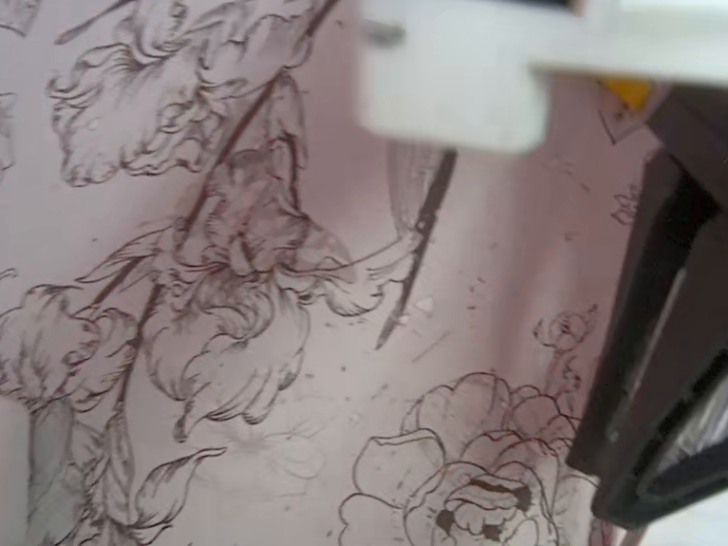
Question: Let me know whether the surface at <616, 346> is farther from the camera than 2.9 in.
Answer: Yes

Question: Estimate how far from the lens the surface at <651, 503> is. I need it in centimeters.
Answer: 14.9 cm

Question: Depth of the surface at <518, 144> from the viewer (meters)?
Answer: 0.098 m

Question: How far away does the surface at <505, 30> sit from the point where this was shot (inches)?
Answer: 3.6 in

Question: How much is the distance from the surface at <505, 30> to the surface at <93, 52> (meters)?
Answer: 0.276 m

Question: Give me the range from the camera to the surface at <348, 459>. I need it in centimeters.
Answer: 23.7 cm

